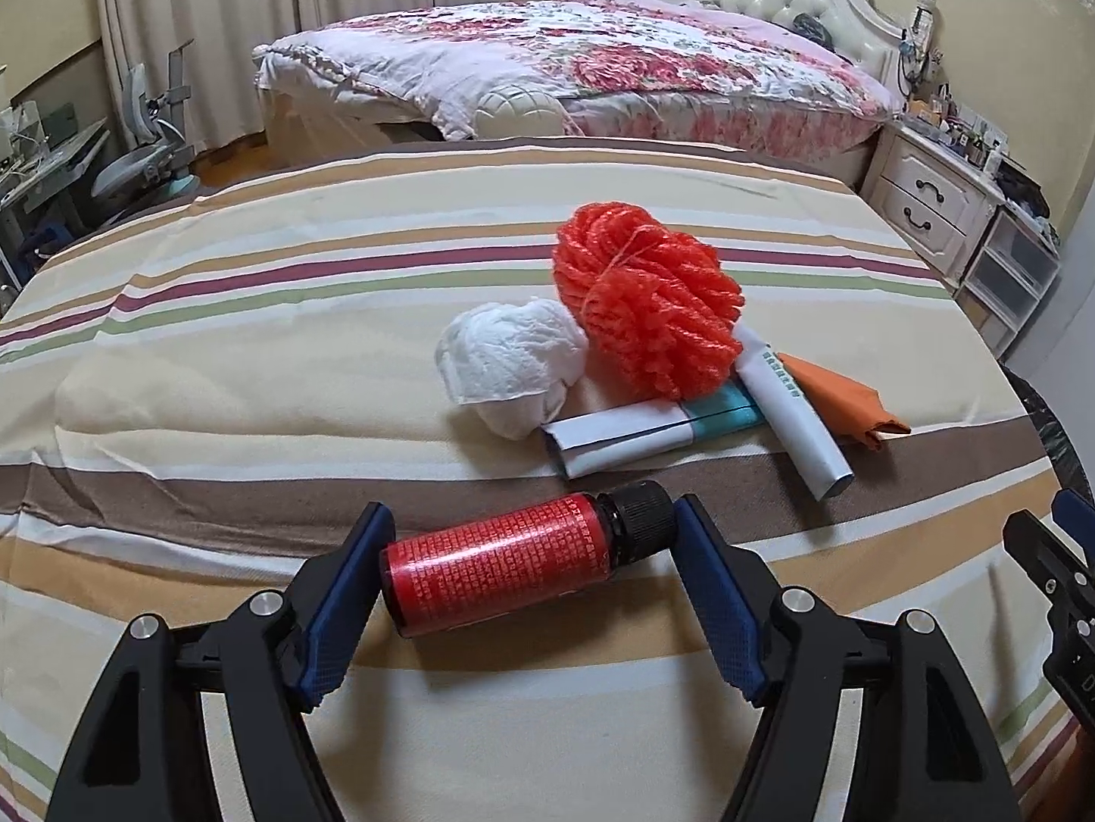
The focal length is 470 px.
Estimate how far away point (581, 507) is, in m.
0.106
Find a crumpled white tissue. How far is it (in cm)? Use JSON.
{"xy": [510, 367], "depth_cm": 13.0}
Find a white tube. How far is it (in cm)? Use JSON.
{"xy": [797, 412], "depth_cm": 13.7}
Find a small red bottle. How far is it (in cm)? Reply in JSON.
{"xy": [506, 564], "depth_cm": 9.6}
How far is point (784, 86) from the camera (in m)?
0.725
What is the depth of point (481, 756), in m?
0.091
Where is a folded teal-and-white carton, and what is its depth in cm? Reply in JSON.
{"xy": [646, 431], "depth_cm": 14.0}
